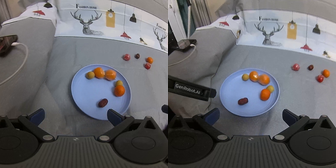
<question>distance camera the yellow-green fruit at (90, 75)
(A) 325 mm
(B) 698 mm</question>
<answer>A</answer>
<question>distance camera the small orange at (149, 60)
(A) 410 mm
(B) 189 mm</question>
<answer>A</answer>
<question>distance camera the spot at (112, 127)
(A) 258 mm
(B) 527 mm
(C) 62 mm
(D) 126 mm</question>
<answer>A</answer>
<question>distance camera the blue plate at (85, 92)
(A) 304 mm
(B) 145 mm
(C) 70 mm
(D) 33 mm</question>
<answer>A</answer>
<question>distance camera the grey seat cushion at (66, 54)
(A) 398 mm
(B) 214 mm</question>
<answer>A</answer>
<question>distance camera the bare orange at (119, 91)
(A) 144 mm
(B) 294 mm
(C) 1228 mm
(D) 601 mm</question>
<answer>B</answer>
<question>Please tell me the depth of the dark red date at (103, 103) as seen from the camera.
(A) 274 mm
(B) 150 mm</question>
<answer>A</answer>
